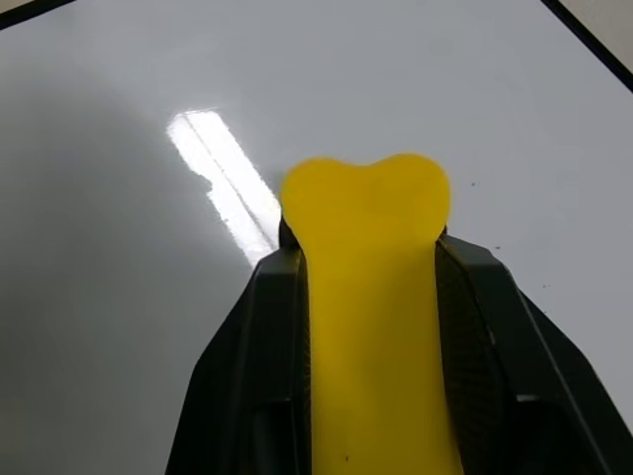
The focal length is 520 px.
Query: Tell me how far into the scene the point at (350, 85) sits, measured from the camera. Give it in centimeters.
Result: 13.0cm
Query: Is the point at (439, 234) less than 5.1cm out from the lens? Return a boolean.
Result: False
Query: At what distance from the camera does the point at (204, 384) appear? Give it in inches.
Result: 2.6in
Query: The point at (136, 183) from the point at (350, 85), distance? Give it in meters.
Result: 0.058m
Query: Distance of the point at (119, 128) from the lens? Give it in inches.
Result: 4.8in
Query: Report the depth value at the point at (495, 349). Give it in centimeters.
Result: 6.6cm
